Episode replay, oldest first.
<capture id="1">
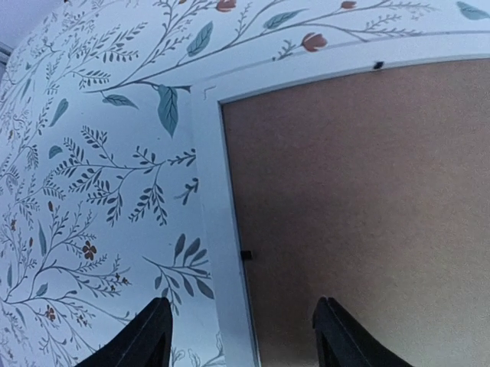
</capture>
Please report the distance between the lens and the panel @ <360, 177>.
11.3cm.
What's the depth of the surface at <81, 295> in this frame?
15.6cm.
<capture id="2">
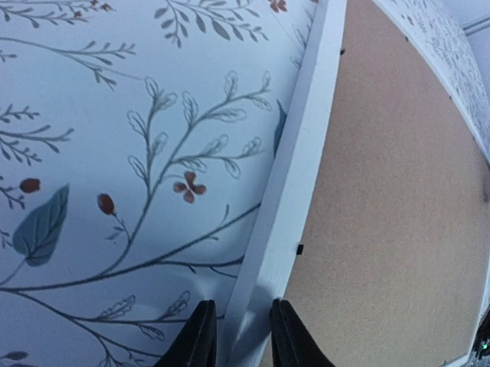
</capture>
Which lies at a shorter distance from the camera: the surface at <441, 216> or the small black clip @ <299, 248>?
The small black clip @ <299, 248>.
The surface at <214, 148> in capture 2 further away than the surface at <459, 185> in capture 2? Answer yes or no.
No.
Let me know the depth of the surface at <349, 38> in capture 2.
15.9cm.
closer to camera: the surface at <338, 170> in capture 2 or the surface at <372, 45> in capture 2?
The surface at <338, 170> in capture 2.
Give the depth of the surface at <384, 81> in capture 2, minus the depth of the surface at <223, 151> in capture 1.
3.8cm.
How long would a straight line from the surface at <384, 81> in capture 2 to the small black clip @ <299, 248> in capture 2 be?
14.6cm.
